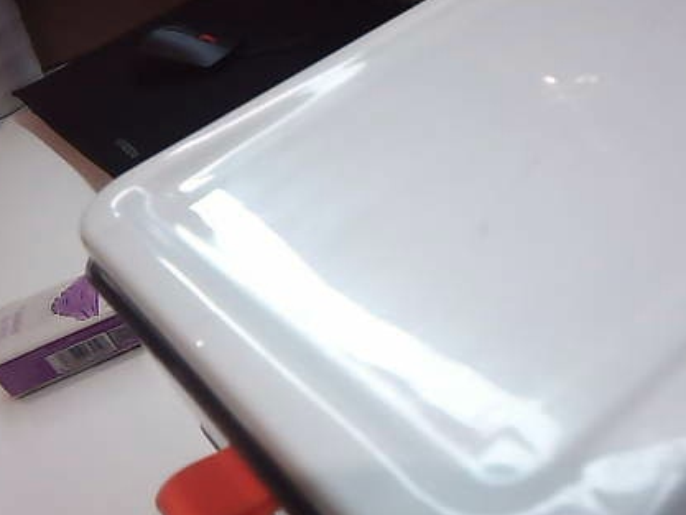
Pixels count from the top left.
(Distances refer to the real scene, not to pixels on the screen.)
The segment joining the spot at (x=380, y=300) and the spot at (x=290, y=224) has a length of 0.03 meters.
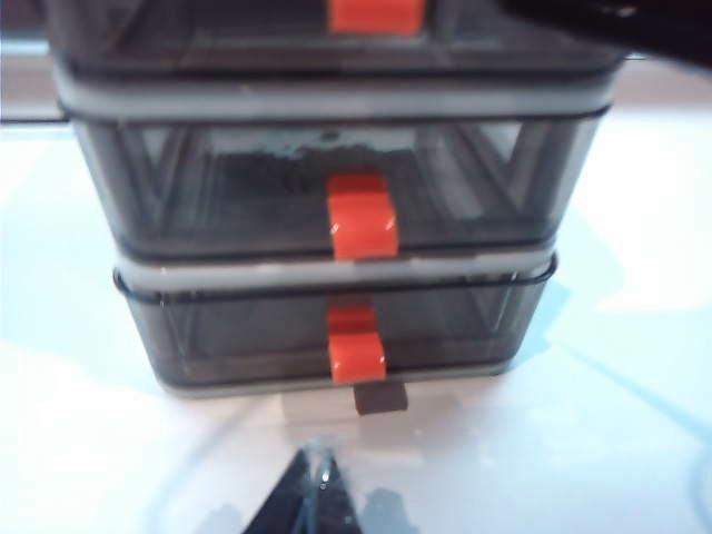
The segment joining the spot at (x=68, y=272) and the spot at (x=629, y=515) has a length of 0.23 meters.
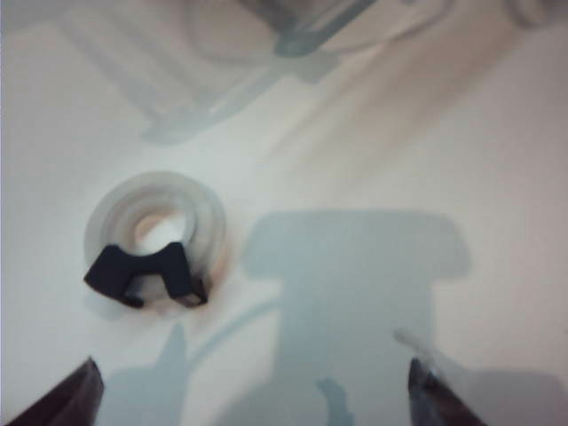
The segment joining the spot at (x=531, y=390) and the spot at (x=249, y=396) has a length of 0.09 meters.
